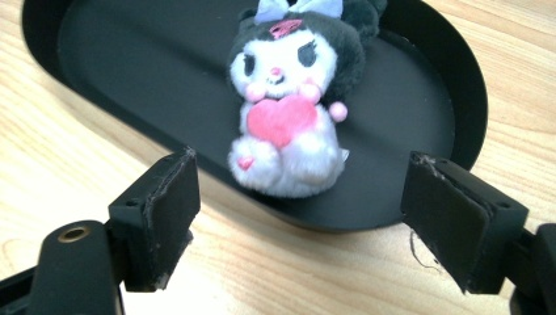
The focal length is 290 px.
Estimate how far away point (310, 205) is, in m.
0.164
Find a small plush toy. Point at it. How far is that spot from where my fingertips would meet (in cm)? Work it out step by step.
Where the fingertips would meet: pixel (300, 174), depth: about 11.2 cm
Small plush toy: pixel (299, 42), depth: about 13.8 cm
Ahead = object depth - fingertip depth = 13.8 - 11.2 = 2.6 cm
Right of the fingertips: about 0.2 cm
Down from the fingertips: about -6.2 cm
Total distance = sqrt(ahead^2 + right^2 + down^2) = sqrt(2.6^2 + 0.2^2 + (-6.2)^2) = 6.7 cm
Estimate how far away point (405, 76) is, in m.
0.188
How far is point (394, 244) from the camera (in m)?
0.157
